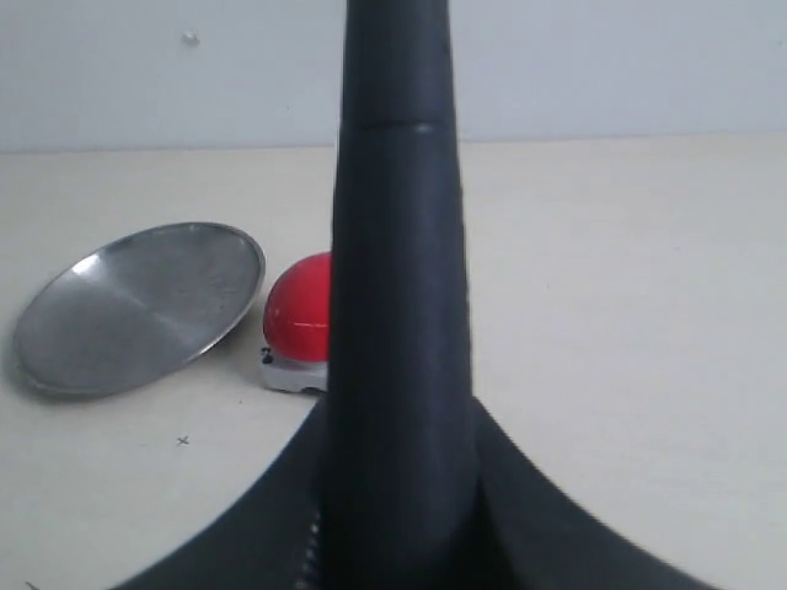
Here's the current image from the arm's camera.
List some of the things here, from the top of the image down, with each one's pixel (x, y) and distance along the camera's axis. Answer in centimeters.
silver metal plate: [143, 306]; 49.3 cm
red dome push button: [296, 310]; 37.2 cm

